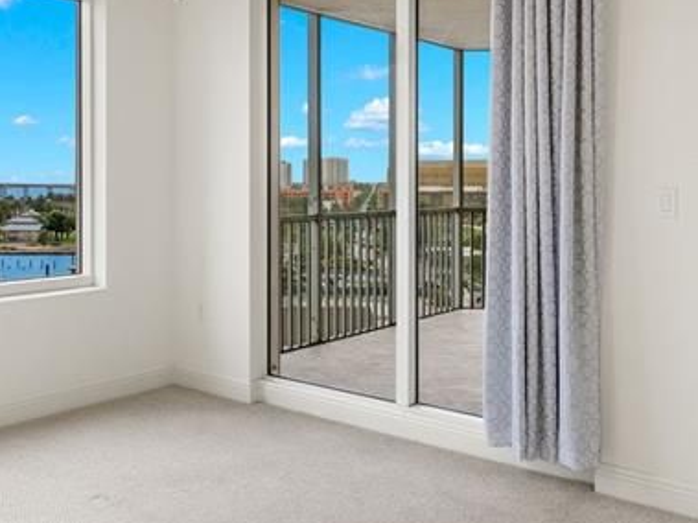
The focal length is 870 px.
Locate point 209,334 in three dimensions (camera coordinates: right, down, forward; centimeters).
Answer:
(-84, 42, 509)

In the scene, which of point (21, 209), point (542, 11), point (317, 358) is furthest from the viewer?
point (317, 358)

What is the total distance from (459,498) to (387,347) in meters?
2.02

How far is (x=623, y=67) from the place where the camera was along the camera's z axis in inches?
143

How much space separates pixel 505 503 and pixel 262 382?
5.69 feet

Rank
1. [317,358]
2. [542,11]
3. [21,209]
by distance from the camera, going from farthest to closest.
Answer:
1. [317,358]
2. [21,209]
3. [542,11]

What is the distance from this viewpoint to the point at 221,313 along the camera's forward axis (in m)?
5.02

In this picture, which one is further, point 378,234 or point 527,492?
point 378,234

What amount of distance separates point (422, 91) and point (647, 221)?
51.6 inches

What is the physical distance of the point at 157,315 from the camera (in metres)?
5.12

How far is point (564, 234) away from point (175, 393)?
2471mm

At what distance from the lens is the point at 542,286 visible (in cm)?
374

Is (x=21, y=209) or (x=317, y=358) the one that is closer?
(x=21, y=209)

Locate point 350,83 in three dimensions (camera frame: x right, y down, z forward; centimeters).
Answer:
(-1, -98, 477)

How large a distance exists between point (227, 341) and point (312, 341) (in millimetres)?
697

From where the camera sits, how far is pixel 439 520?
11.3 ft

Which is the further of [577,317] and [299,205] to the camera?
[299,205]

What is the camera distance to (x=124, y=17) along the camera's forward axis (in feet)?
15.6

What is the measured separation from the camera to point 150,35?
493 cm

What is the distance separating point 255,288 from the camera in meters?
4.91

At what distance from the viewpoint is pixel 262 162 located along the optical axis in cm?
490

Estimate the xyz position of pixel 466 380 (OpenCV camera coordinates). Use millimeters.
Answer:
(599, 631, 4965)

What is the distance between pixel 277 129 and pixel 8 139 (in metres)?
1.50
